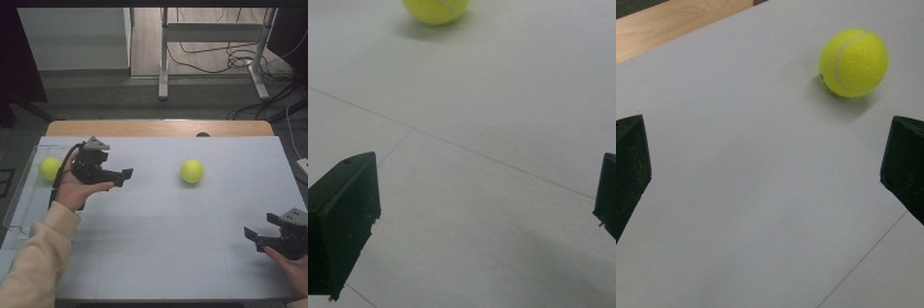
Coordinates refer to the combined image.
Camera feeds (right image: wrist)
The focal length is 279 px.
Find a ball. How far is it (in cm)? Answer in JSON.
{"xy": [852, 62], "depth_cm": 25.3}
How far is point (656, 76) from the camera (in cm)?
29.5
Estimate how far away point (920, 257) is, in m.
0.218
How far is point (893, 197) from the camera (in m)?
0.242
